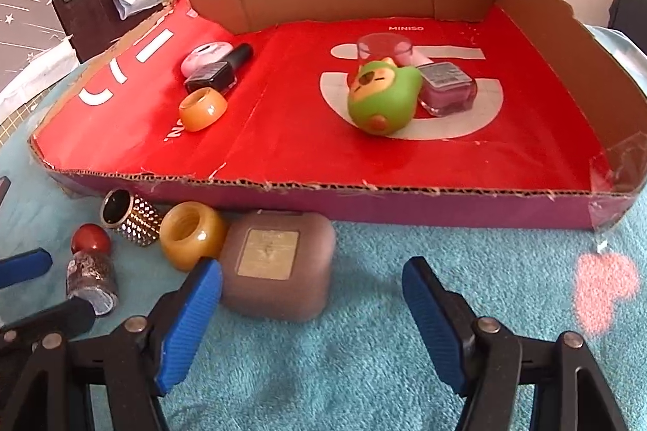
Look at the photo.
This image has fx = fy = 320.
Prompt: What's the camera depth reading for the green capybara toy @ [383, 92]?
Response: 15.7 centimetres

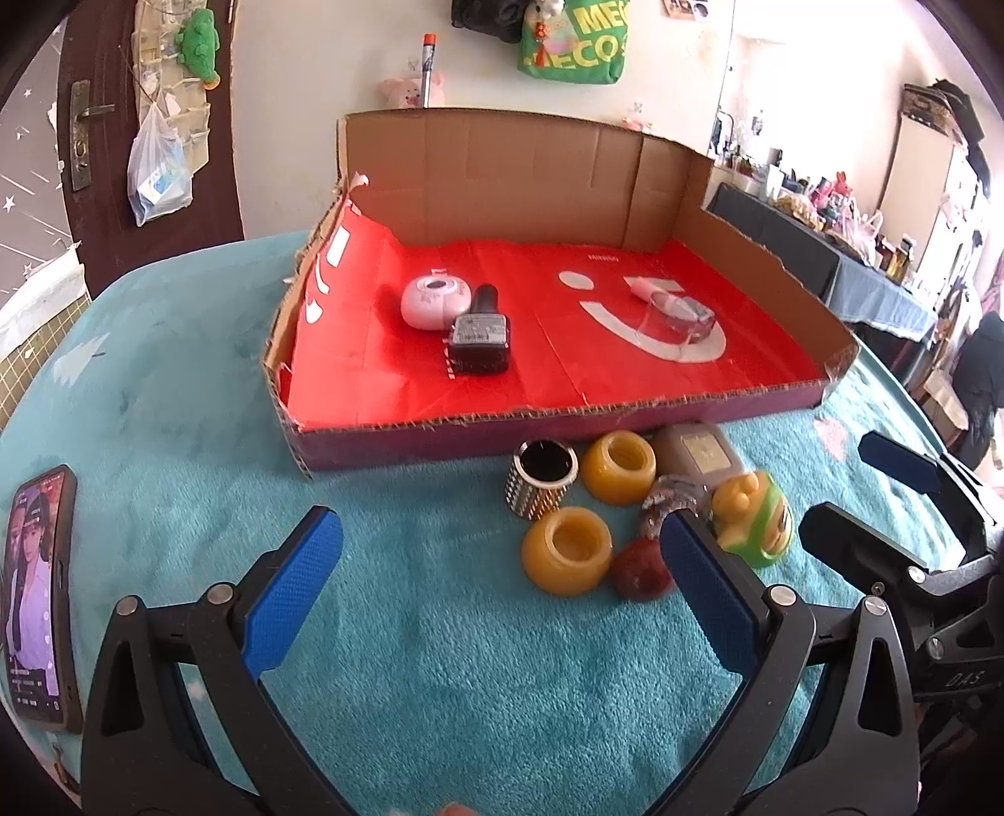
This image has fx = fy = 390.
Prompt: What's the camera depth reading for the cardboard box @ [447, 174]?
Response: 30.7 centimetres

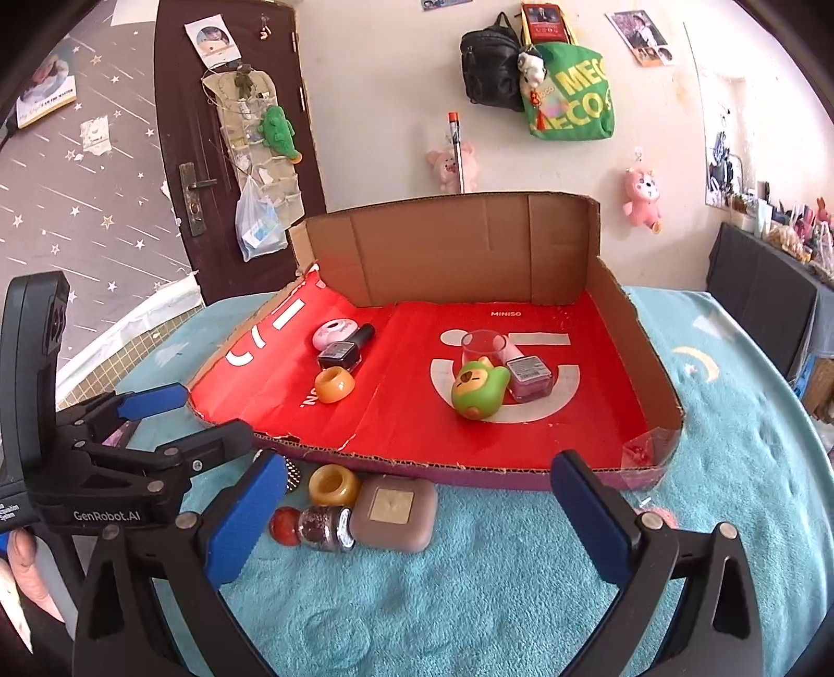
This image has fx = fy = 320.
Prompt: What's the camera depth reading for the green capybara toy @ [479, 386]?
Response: 22.0 centimetres

